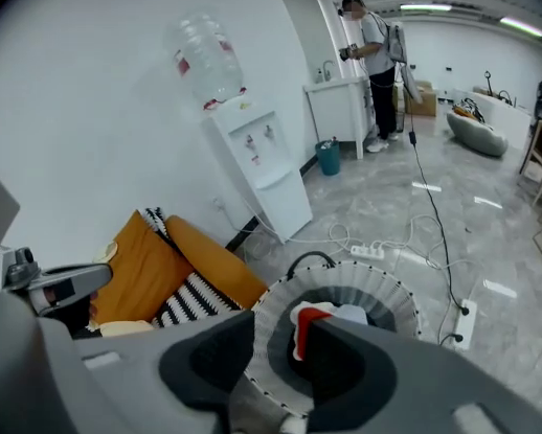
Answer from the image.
distance to the spot at (x=343, y=161) minus distance to the spot at (x=173, y=182) (centimeters) = 77.8
distance to the spot at (x=338, y=226) minus distance to the spot at (x=389, y=246) (centimeters) = 24.0
distance to the spot at (x=305, y=235) minus distance to the spot at (x=256, y=302) (centimeters) = 64.6
the spot at (x=239, y=112) camera distance (centimeters) = 58.6
